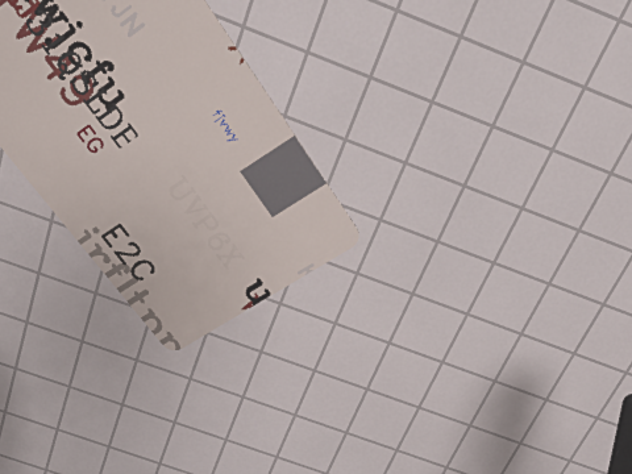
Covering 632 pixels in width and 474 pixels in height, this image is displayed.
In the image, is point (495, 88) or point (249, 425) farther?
point (249, 425)

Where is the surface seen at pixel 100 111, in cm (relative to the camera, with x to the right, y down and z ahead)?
(-4.5, -2.6, 12.9)

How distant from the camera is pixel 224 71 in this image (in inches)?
4.91

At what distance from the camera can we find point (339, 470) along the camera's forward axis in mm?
157

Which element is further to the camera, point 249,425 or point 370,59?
point 249,425

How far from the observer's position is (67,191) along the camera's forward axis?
13.5 centimetres

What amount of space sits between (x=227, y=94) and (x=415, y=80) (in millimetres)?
38

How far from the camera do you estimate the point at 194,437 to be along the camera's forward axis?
0.512 feet

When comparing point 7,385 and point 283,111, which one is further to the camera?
point 7,385

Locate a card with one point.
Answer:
(146, 149)

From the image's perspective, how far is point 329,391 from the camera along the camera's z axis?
0.491 ft

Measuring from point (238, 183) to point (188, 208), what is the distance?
0.041ft

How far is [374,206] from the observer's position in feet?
0.44

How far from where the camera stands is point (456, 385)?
147 millimetres

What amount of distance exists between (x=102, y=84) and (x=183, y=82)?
17mm

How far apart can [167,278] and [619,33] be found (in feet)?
0.35

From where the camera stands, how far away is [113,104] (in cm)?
12.8

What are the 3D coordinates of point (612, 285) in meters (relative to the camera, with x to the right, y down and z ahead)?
(0.066, 0.011, 0.137)
